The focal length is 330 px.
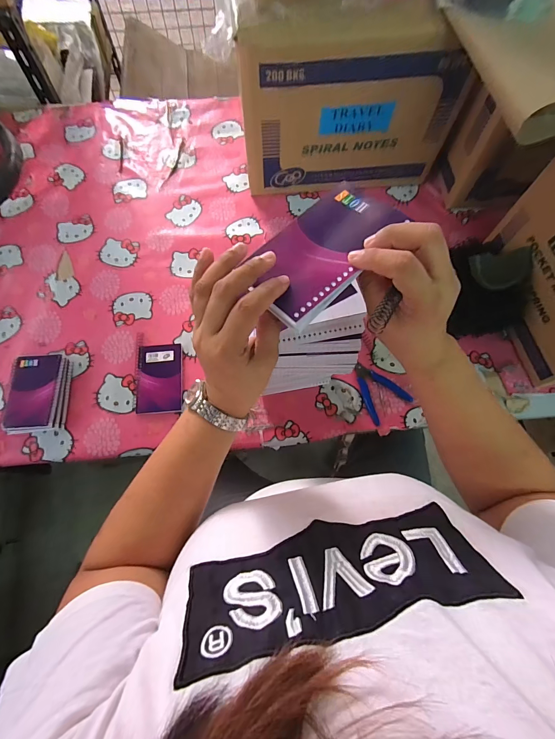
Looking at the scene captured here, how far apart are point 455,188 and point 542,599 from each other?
77.8 centimetres

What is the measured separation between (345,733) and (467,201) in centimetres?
88.6

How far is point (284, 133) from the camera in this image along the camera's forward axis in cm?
62.5

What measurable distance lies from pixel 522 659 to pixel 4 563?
1.41 metres

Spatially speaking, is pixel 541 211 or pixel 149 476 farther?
pixel 541 211

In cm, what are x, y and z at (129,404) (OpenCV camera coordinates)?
(-26.7, 6.2, 59.2)

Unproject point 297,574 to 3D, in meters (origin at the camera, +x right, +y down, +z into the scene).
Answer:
(0.014, 0.142, 0.228)

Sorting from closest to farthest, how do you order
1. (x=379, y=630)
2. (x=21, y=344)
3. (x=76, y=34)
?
(x=379, y=630)
(x=21, y=344)
(x=76, y=34)

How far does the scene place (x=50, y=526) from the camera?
3.821ft

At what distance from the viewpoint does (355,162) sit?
698 mm

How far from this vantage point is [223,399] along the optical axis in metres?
0.29

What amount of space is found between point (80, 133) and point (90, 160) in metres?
0.10

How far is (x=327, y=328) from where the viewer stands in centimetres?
39.6

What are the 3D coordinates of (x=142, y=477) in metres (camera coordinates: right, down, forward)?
(-0.130, 0.104, 0.317)

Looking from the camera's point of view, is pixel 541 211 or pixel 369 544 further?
pixel 541 211

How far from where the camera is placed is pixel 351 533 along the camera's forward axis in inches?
9.96

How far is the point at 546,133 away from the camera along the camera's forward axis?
18.10 inches

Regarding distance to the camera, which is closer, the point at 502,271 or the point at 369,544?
the point at 369,544

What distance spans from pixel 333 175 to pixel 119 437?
27.31 inches

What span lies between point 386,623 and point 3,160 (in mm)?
1103

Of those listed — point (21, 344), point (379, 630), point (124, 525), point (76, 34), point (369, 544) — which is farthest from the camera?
point (76, 34)

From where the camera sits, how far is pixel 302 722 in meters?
0.15

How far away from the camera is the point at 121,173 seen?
778 mm
